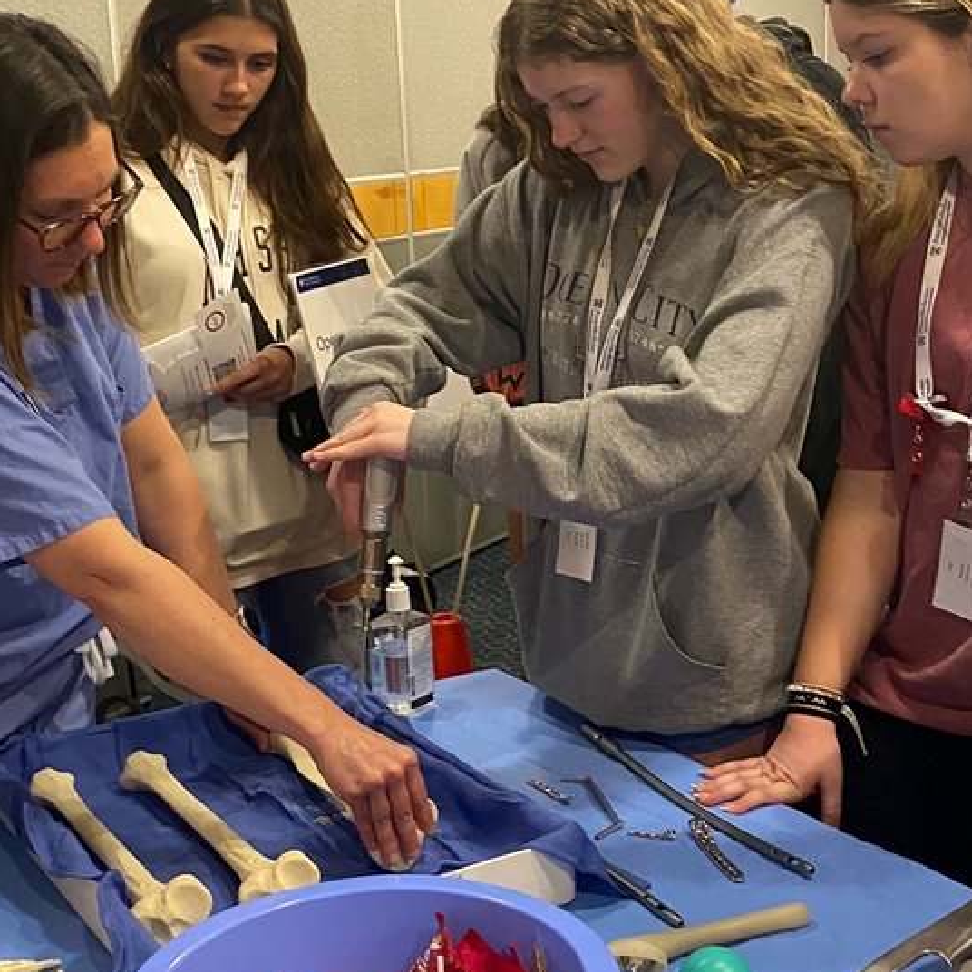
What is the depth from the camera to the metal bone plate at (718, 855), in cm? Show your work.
Edge pixels: (690, 818), (738, 884)
True size across the view ≈ 7.8 cm
Size in the image = sqrt((738 - 690)^2 + (884 - 818)^2) = 82 px
Focal length ≈ 1580 px
Depth = focal length * true size / size in the image = 1580 * 7.8 / 82 = 150.3 cm
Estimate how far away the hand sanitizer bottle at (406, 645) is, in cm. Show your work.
Edge pixels: (392, 556), (405, 716)
True size across the view ≈ 19.1 cm
Size in the image = sqrt((405 - 392)^2 + (716 - 556)^2) = 161 px
Depth = focal length * true size / size in the image = 1580 * 19.1 / 161 = 187.4 cm
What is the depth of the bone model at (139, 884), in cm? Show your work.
Edge pixels: (38, 770), (196, 926)
True size across the view ≈ 19.4 cm
Size in the image = sqrt((196 - 38)^2 + (926 - 770)^2) = 222 px
Depth = focal length * true size / size in the image = 1580 * 19.4 / 222 = 138.1 cm
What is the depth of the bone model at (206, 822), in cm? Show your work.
Edge pixels: (127, 758), (313, 886)
True size across the view ≈ 21.0 cm
Size in the image = sqrt((313 - 127)^2 + (886 - 758)^2) = 226 px
Depth = focal length * true size / size in the image = 1580 * 21.0 / 226 = 146.8 cm
